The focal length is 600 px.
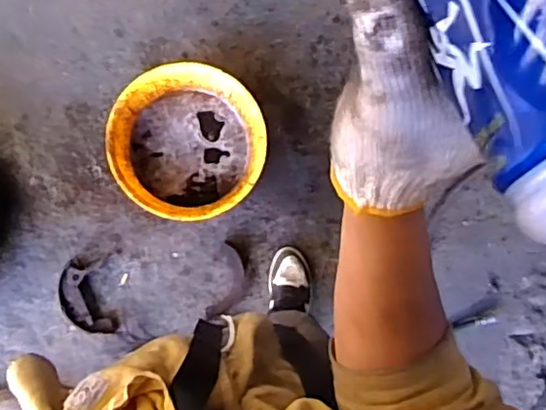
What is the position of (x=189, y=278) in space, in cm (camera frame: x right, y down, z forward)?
(-20.5, 18.1, 147.0)

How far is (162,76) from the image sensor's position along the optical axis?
1.410 meters

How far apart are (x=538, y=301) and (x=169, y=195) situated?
0.976 meters

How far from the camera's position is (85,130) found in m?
1.463

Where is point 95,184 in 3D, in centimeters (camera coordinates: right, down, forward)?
(-43.2, -4.9, 145.9)

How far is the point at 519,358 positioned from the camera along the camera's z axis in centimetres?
150.4

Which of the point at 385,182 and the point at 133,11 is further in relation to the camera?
the point at 133,11

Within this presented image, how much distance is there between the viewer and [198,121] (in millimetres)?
1465

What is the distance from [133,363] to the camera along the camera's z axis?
1.700 ft

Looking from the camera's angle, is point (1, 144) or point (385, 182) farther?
point (1, 144)

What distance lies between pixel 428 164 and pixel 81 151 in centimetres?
132.6

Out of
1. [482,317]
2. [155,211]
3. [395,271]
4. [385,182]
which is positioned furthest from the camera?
[482,317]

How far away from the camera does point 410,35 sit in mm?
198

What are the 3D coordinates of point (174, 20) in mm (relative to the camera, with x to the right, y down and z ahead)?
(-246, -458, 1491)

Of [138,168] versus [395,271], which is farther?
[138,168]

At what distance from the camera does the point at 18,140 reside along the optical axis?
1.464 meters

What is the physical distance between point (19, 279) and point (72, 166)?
0.296 metres

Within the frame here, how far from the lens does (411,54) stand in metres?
0.205

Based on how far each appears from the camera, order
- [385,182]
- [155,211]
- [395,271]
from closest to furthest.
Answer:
[385,182] < [395,271] < [155,211]

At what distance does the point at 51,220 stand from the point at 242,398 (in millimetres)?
1099

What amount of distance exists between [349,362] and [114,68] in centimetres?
127.0

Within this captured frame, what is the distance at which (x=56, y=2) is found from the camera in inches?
58.15

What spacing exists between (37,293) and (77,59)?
1.880 feet
